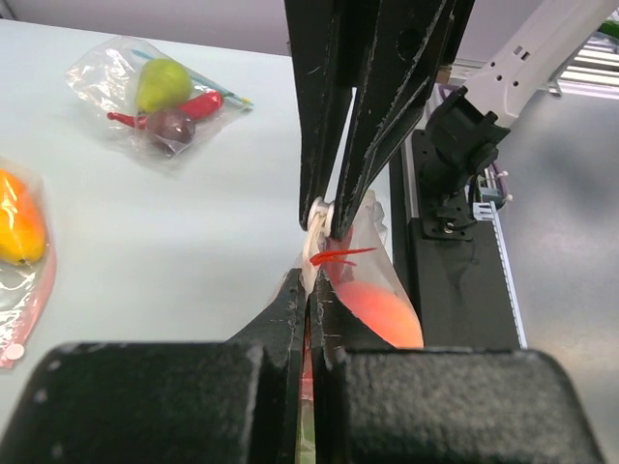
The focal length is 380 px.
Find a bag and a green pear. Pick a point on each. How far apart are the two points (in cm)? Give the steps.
Bag: at (158, 106), depth ~ 53.2 cm
Green pear: at (164, 86), depth ~ 53.6 cm
Offset in the image plane ~ 3.1 cm
Depth offset = 53.6 - 53.2 = 0.4 cm
Distance = sqrt(offset in the image plane**2 + depth offset**2) = sqrt(3.1**2 + 0.4**2) = 3.1 cm
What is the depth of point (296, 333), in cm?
8.6
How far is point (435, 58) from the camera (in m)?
0.133
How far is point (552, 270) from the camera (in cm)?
50.6
